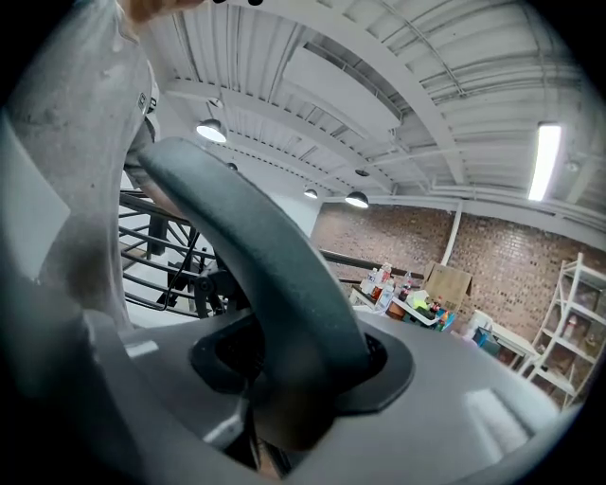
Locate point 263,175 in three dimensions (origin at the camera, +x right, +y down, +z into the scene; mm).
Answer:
(-1571, -2426, 5136)

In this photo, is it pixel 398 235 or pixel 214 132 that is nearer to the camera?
pixel 214 132

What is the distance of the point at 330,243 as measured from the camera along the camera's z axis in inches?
209.11

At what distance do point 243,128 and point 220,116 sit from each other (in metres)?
0.65

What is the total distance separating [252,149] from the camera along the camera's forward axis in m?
3.51

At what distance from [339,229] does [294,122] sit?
3691 mm

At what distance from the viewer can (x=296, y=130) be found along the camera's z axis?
2163 millimetres

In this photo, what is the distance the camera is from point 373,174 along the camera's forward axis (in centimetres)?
292.0

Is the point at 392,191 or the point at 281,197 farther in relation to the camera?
the point at 281,197

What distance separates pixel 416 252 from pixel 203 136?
6776 mm

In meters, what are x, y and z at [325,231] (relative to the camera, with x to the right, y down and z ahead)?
(0.857, -0.294, 5.859)

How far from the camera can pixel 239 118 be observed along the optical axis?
249.8cm

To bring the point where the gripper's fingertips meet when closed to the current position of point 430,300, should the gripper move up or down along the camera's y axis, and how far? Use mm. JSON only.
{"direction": "down", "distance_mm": 384}

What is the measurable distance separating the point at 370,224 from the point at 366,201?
1408mm

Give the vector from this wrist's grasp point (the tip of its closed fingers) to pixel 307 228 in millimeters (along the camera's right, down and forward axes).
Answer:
(127, -492, 6172)

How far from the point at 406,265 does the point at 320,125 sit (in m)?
3.25

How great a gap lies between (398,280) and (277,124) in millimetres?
3732

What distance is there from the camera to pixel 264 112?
1898 mm

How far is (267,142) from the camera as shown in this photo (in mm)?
3471

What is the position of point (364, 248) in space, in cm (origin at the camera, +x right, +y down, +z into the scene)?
(167.8, 28.1, 385.3)

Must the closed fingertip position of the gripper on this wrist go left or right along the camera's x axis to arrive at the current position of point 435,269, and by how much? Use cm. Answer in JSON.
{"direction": "right", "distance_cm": 93.8}

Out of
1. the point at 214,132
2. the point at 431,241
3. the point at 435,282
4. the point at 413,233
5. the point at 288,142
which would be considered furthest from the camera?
the point at 288,142

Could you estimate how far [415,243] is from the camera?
257.9 centimetres

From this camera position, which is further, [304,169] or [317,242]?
[317,242]

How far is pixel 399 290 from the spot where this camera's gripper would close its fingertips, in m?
1.21

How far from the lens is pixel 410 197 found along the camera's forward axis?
2691mm

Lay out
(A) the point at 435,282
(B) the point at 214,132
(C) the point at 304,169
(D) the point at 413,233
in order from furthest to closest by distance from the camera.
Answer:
(C) the point at 304,169 → (D) the point at 413,233 → (B) the point at 214,132 → (A) the point at 435,282
